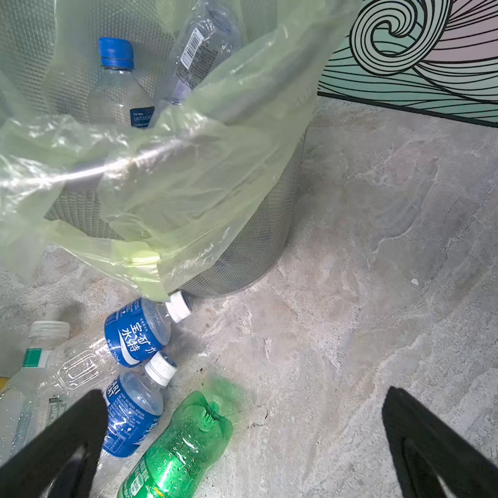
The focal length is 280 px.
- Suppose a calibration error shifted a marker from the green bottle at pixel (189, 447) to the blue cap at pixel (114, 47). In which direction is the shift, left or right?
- Left
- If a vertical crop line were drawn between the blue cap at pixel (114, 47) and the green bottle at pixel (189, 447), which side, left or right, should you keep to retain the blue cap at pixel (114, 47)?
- Left
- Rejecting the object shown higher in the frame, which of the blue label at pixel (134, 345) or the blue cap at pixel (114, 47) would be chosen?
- The blue label
